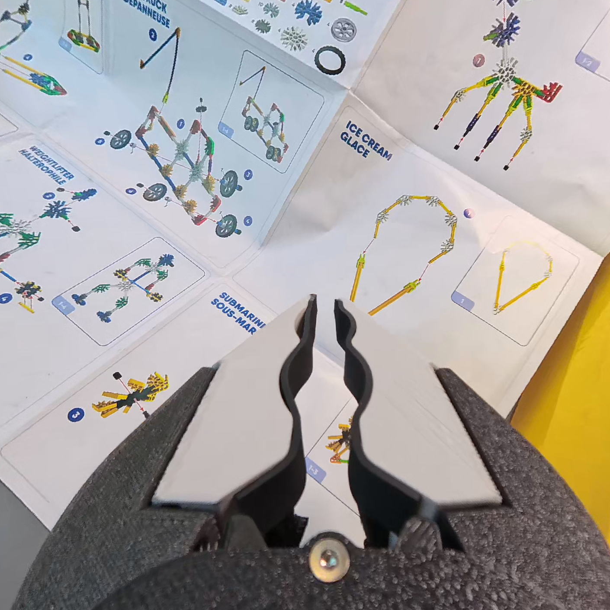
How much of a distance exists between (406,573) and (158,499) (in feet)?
0.147

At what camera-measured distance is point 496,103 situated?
21.6 centimetres

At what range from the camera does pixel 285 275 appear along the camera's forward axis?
23.8cm

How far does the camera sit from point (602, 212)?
19.7cm

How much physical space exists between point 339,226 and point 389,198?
0.036m

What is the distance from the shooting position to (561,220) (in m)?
0.205

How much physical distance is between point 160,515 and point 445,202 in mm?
219

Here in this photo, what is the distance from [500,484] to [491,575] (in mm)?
20

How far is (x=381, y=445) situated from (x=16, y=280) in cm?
23.3

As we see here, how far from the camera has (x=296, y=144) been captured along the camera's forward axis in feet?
0.784

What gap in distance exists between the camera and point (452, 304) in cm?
20.0

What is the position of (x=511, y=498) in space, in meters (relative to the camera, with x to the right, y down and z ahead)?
(0.039, 0.036, 0.058)

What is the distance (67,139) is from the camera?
0.285 m

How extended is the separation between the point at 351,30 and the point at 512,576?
0.269 metres

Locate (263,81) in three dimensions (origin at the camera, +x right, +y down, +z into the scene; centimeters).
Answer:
(-2.4, -14.2, 24.4)

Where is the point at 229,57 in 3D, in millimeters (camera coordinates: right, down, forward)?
(-47, -160, 250)

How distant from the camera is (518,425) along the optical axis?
176mm

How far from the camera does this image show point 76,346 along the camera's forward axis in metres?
0.195
